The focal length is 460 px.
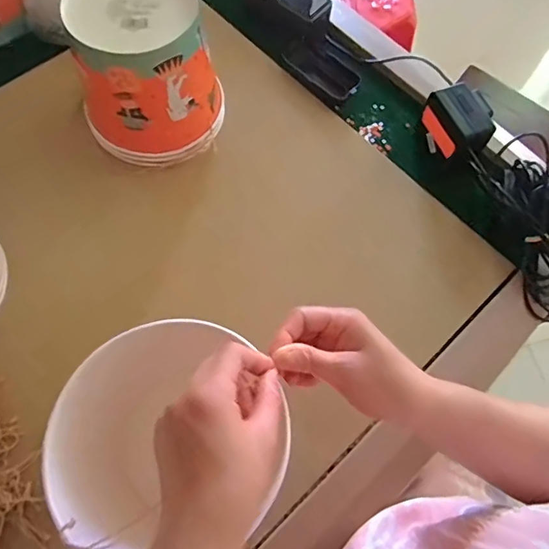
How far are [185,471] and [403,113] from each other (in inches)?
20.49

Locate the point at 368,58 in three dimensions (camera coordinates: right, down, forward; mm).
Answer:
(128, -294, 625)

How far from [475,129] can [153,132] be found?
36.2 centimetres

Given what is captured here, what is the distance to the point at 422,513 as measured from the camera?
1.374ft

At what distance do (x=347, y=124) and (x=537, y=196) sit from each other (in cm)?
23.2

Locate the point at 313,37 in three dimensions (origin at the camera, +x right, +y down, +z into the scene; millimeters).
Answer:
(53, -323, 624)

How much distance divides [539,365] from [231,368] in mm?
1210

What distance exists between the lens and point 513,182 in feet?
1.730

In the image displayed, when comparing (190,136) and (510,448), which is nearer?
(510,448)

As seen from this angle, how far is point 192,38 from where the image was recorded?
448 millimetres

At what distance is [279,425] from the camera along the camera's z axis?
0.299 metres

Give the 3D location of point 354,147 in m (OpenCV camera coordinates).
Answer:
(0.100, -0.159, 0.576)

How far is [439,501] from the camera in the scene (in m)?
0.430

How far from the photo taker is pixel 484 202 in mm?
530

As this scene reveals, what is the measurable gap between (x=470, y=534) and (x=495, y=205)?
33.8 cm

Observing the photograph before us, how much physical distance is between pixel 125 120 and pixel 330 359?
1.117 feet

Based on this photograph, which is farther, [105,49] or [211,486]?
[105,49]

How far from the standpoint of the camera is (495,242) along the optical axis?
53.8 centimetres

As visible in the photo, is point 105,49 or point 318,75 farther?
point 318,75

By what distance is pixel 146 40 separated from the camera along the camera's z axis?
0.428m

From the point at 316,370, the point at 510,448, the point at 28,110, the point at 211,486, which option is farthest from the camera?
the point at 28,110

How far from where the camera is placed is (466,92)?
524 mm

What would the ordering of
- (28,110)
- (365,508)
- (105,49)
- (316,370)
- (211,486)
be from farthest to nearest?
(28,110) > (365,508) > (105,49) > (316,370) > (211,486)
